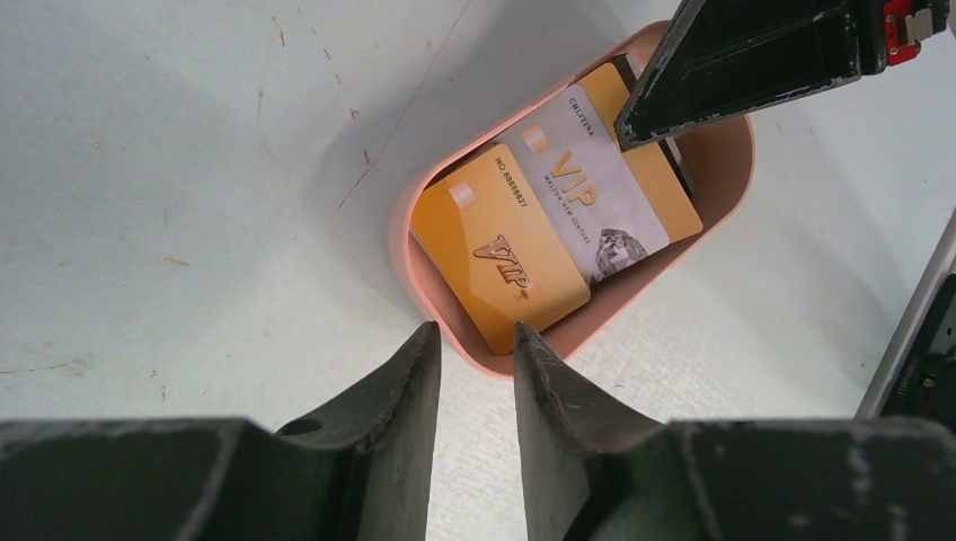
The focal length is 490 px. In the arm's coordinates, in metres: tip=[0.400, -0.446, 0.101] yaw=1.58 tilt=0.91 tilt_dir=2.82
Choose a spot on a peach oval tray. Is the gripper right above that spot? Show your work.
Peach oval tray: pixel (715, 147)
Spot straight below the gripper: (409, 303)
Offset right in the picture ≈ 0.161 m
Offset up in the picture ≈ 0.080 m
Picture right, in the arm's axes = (cos(yaw), sin(yaw)) = (cos(1.58), sin(1.58)) = (-0.009, 1.000)
Picture up, in the arm's axes = (-sin(yaw), cos(yaw)) = (-1.000, -0.009)
Move = offset right × picture right + offset up × picture up = 0.161 × (-0.009, 1.000) + 0.080 × (-1.000, -0.009) = (-0.081, 0.160) m
Goal = tip + move = (0.400, -0.446) + (-0.081, 0.160) = (0.319, -0.286) m
Length of the move = √((-0.081)² + 0.160²) = 0.179 m
Lined up (within 0.02 m)? 0.179 ≥ 0.02, so no
